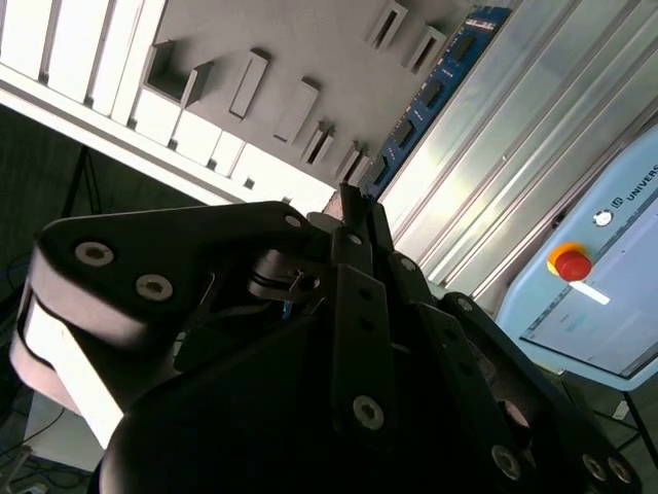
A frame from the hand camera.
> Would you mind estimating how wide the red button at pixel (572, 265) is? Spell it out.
twenty-nine millimetres
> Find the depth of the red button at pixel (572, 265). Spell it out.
three hundred seventy-six millimetres
